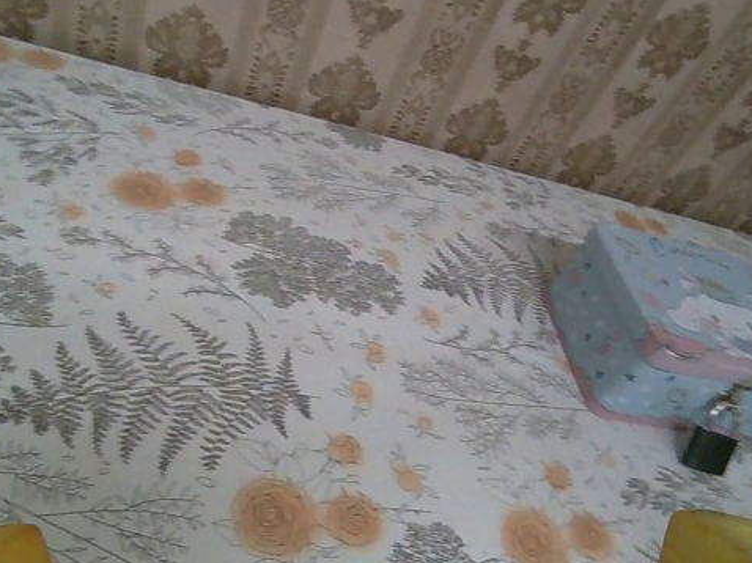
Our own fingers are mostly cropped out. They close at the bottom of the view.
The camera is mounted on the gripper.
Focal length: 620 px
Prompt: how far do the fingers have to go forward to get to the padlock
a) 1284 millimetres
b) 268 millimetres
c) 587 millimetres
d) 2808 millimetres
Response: b)

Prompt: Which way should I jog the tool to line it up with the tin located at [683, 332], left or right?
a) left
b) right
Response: b)

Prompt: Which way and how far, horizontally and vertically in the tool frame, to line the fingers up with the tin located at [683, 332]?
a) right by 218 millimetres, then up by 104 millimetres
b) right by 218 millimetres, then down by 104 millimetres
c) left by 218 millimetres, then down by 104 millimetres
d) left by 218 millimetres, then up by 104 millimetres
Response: b)

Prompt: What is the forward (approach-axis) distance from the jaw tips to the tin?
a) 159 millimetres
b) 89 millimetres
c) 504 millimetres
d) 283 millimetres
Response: d)

